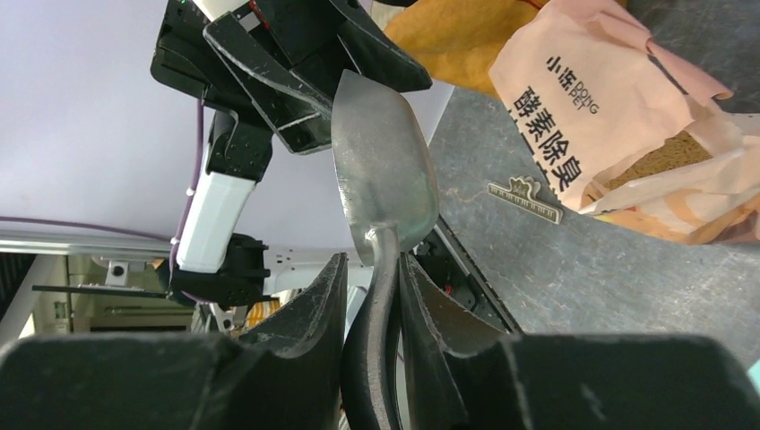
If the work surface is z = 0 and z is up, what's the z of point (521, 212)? 0 millimeters.
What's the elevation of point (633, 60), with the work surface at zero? 196 millimeters.
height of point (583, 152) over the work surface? 194 millimeters.
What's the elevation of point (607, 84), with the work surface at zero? 195 millimeters.
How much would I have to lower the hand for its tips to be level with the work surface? 389 millimeters.
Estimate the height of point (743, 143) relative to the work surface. 203 millimeters.
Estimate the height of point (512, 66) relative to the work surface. 201 millimeters.
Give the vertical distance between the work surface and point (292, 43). 403 millimeters.
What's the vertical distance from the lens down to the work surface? 455 millimeters.
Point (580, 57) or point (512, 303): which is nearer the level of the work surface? Point (512, 303).
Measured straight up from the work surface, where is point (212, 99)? 445 millimeters.
